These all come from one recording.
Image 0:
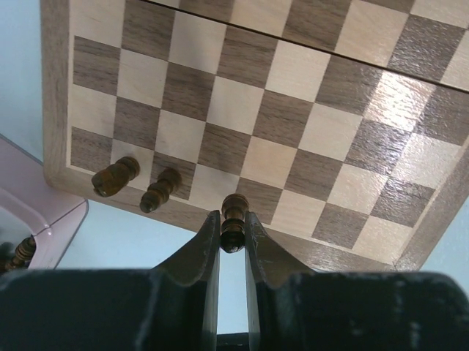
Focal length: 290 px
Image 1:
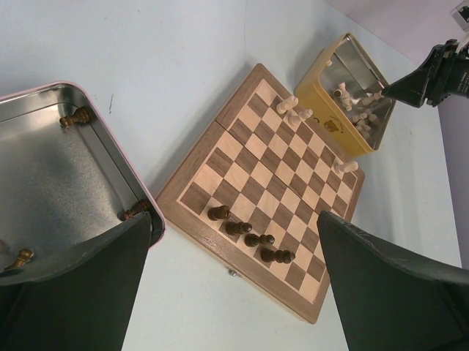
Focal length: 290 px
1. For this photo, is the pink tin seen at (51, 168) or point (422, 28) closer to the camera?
the pink tin seen at (51, 168)
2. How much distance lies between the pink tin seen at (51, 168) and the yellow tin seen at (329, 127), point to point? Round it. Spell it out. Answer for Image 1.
forty-three centimetres
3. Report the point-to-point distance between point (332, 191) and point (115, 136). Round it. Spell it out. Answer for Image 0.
fifteen centimetres
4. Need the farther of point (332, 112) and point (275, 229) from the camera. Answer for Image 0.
point (275, 229)
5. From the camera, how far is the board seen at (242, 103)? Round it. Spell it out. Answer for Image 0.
eighteen centimetres
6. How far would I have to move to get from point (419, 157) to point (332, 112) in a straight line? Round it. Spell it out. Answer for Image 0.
six centimetres
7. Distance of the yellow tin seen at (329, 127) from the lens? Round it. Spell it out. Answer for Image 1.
fifty-one centimetres
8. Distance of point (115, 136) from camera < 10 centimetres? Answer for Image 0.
no
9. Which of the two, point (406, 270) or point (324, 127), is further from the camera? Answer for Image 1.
point (324, 127)
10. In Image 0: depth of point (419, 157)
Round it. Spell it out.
seventeen centimetres
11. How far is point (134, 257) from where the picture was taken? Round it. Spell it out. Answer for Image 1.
thirteen centimetres
